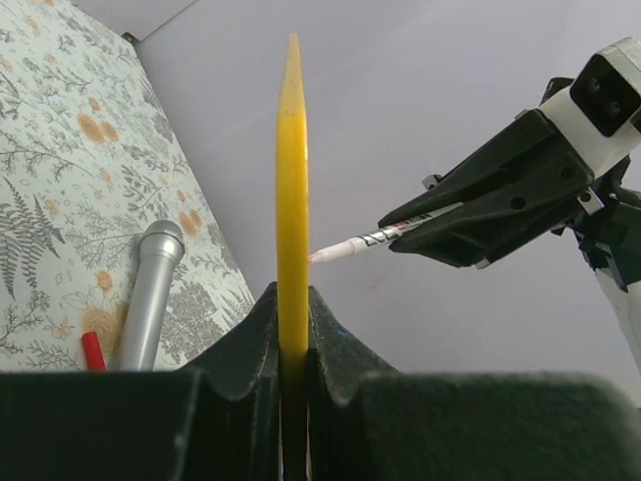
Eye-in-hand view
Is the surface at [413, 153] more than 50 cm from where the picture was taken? yes
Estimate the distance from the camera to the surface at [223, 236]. 76.3 cm
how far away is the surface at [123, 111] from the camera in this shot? 62.5 cm
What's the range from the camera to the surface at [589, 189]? 28.6 cm
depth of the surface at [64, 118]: 48.3 cm
